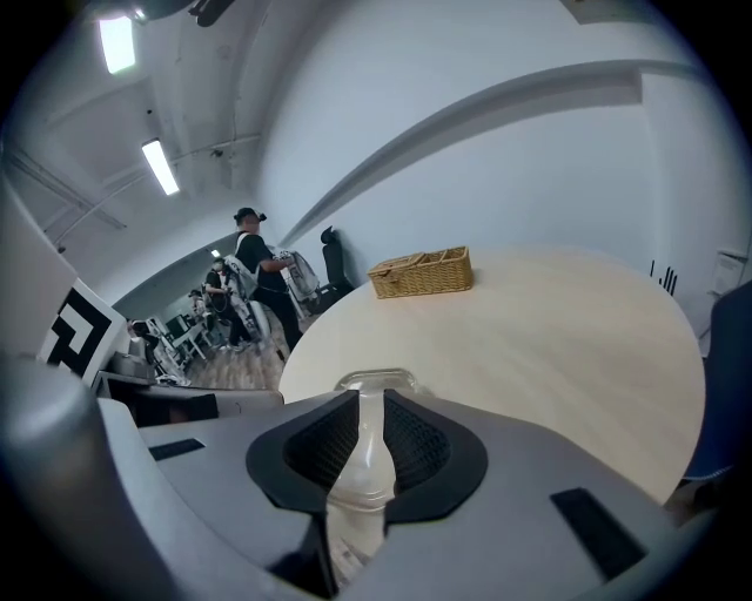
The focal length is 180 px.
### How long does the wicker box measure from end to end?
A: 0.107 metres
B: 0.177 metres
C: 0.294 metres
C

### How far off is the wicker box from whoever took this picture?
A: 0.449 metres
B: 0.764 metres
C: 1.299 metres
A

